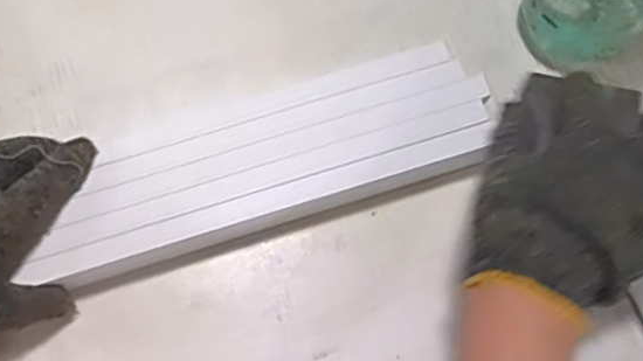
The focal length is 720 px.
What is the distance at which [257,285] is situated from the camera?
47.2cm

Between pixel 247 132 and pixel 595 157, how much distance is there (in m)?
0.21

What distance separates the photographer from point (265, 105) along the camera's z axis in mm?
469

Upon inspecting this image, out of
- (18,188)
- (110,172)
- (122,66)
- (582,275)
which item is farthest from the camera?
(122,66)

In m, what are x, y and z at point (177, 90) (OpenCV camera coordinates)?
(-0.104, -0.065, 0.515)

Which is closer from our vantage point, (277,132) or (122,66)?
(277,132)

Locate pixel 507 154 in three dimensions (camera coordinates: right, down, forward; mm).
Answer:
(101, -14, 403)

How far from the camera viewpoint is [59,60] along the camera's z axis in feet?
1.70

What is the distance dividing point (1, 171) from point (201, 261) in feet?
0.46

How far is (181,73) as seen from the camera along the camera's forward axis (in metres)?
0.52

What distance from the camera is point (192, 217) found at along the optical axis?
0.45 m

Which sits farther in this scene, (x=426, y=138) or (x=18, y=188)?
(x=426, y=138)

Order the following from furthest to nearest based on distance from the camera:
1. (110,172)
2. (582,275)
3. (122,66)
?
(122,66), (110,172), (582,275)

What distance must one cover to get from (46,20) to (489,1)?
33.2 cm

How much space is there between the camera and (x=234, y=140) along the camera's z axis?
46.2 cm

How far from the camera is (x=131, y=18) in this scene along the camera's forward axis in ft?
1.74

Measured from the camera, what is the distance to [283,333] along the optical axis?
46.6 centimetres

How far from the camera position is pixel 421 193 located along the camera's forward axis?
50.1cm

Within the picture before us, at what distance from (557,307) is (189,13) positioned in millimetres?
332

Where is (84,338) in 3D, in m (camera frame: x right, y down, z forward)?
(-0.153, 0.102, 0.455)

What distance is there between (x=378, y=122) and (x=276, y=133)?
6.6 centimetres

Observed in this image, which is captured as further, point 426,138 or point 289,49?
point 289,49

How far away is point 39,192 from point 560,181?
0.946 ft
